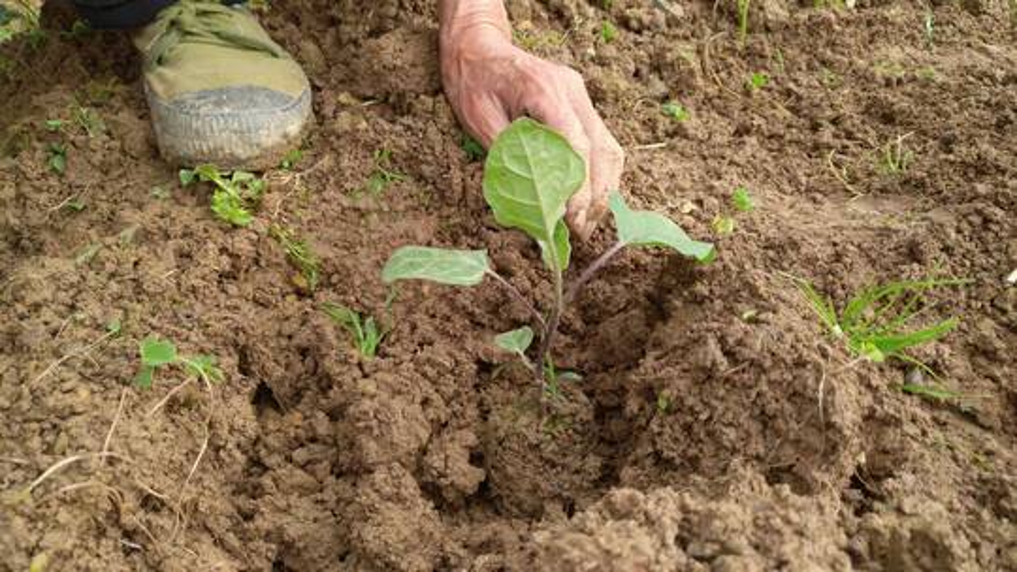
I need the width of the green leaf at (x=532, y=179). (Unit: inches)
About 1.9 in
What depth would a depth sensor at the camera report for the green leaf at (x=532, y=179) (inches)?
About 24.5 in
